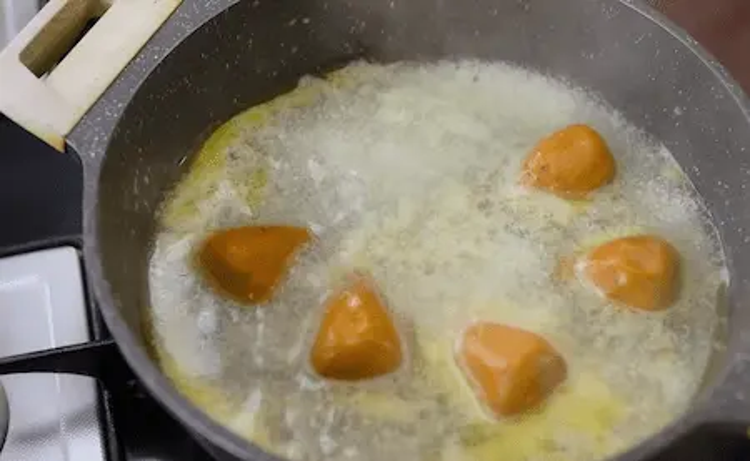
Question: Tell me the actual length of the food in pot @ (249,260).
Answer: 1.8 in

